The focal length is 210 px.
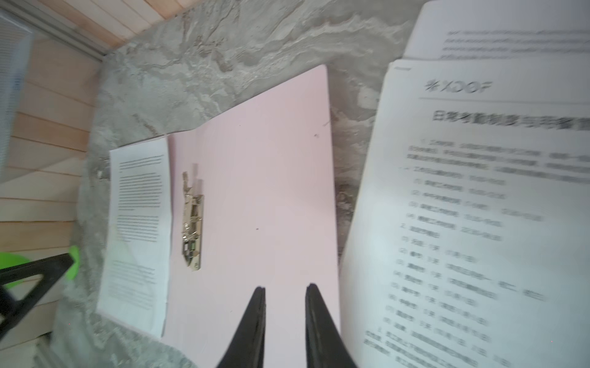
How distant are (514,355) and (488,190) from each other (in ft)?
0.353

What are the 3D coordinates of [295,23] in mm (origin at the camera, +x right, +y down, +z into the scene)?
(19, -194, 270)

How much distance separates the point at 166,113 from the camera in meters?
0.384

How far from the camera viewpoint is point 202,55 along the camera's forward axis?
0.355 m

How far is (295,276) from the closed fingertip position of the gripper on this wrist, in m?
0.132

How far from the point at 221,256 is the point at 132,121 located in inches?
14.27

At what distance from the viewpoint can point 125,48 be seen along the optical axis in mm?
507

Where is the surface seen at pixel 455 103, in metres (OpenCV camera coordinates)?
(0.150, -0.062, 0.177)

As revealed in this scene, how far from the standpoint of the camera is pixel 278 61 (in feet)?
0.900

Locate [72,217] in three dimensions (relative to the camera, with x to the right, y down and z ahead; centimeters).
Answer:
(-58.3, 9.8, 57.8)

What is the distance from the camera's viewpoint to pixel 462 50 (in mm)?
179

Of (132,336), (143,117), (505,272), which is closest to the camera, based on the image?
(505,272)

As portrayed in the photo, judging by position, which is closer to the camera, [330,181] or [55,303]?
[330,181]

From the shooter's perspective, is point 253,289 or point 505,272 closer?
point 505,272

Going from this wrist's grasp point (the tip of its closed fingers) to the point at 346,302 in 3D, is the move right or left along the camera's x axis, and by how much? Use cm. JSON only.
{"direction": "right", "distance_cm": 6.4}

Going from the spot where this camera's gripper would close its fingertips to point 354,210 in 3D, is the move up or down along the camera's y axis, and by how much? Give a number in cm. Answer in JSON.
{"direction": "up", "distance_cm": 2.3}

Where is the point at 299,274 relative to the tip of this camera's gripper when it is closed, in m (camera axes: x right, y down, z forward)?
(0.020, 0.041, 0.121)

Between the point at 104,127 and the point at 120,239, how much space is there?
282 millimetres

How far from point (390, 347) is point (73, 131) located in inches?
32.33

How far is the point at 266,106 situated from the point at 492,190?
23.5 centimetres

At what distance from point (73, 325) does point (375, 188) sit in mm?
668

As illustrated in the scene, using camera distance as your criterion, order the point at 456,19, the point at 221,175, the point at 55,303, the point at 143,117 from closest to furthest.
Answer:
the point at 456,19 → the point at 221,175 → the point at 143,117 → the point at 55,303

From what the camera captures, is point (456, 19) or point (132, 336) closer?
point (456, 19)

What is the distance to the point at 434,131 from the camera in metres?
0.181

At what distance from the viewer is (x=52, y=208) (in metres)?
0.542

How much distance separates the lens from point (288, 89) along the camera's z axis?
0.836 feet

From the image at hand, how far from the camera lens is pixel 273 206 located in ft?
0.793
